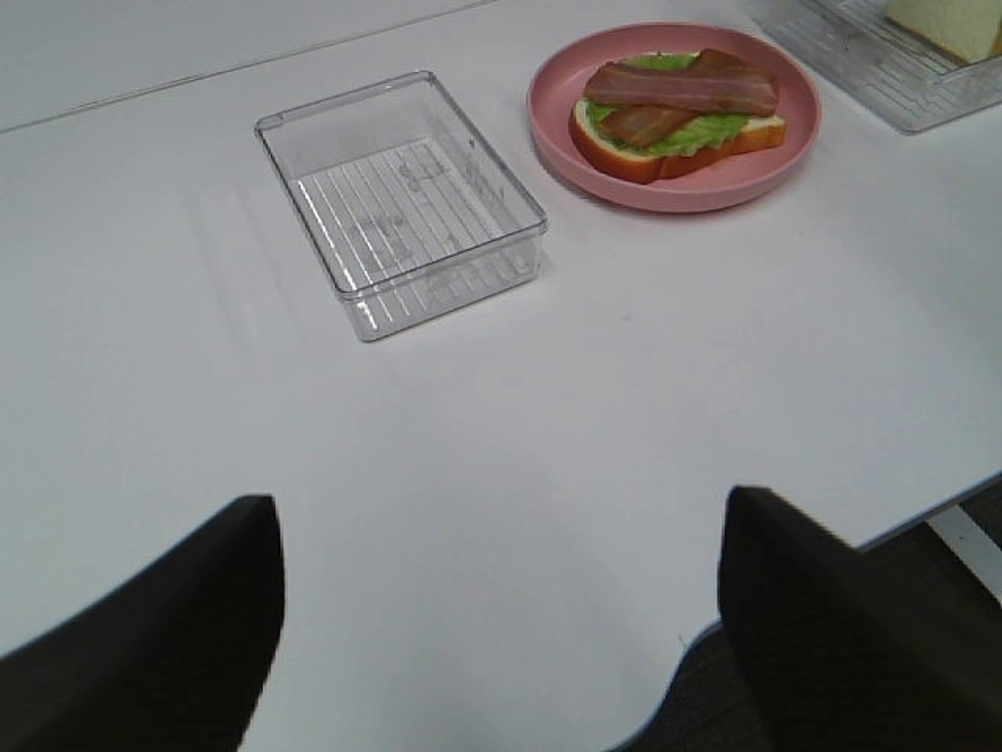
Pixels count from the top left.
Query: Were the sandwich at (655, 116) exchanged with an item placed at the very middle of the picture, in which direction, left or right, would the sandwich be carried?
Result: left
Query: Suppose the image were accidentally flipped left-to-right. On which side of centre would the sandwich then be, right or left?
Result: left
